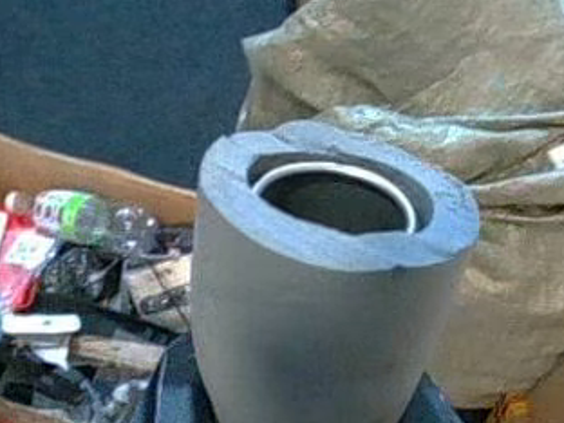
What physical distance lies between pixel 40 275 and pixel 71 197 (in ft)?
0.335

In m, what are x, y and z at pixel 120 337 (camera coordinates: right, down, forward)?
(-0.195, 0.152, 0.843)

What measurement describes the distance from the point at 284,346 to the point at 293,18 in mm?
691

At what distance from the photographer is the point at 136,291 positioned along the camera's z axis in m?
0.870

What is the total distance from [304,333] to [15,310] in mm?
810

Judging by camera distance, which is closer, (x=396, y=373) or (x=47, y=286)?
(x=396, y=373)

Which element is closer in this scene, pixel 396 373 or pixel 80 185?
pixel 396 373

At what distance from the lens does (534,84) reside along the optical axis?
2.368 feet

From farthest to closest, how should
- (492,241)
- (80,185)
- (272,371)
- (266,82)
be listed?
(80,185) > (266,82) > (492,241) > (272,371)

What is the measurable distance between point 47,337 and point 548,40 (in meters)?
0.610

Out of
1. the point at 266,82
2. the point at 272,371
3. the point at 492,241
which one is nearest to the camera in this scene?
the point at 272,371

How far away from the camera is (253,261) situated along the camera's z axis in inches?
2.46

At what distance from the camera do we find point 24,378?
2.640 feet

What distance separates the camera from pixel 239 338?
66mm

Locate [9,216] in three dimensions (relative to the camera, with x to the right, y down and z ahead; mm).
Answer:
(-354, 6, 909)

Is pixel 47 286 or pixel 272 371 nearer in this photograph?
pixel 272 371

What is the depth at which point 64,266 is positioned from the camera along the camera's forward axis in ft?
2.819

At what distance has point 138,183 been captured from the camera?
86.7 centimetres

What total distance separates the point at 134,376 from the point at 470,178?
42.7cm

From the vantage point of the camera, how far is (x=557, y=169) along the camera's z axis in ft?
2.133

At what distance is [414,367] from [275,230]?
0.021 meters

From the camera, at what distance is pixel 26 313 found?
818 mm

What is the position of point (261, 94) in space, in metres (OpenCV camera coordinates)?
(-0.024, -0.126, 0.794)
